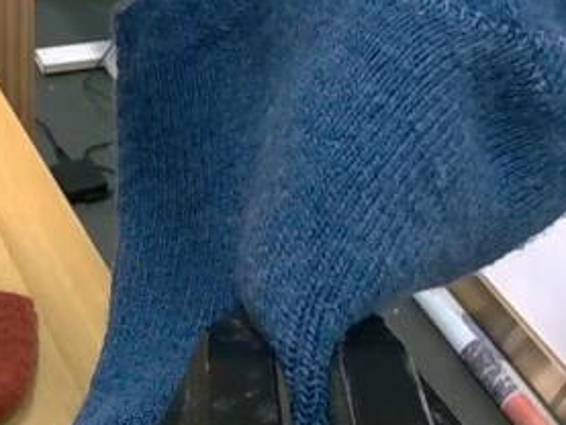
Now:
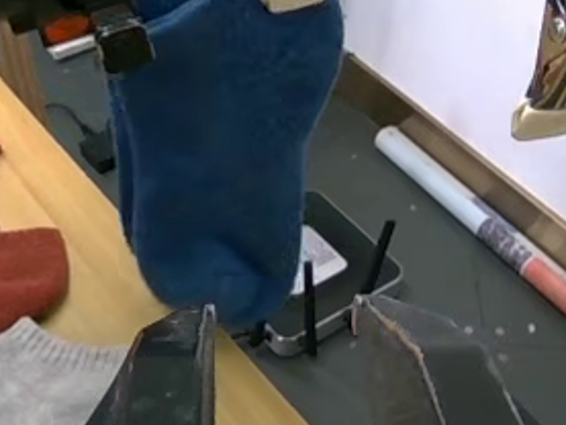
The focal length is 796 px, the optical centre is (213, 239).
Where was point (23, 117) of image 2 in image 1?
[10, 128]
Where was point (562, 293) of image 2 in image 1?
out of view
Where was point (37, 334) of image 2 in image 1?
out of view
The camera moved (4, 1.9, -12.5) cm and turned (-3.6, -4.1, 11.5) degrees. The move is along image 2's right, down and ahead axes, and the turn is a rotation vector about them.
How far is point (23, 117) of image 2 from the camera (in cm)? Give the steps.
Match in image 1: (10, 128)
Lens distortion: small
Corrected for the turn = (10, 128) rotated by (3.6, 4.1, -11.5) degrees = (45, 116)
Parallax in x = 45 − 23 = 22 px
Pixels from centre = 45 − 213 = -168 px
Depth = (focal length × move right − pixels from centre × move ahead) / parallax = (796 × 4 − (-168) × (-12.5)) / 22 = (3184 − 2100) / 22 = 1084 / 22 = 49.3 cm
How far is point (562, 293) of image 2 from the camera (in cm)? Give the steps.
Match in image 1: out of view, so can't triangulate
Depth ≈ 113.2 cm
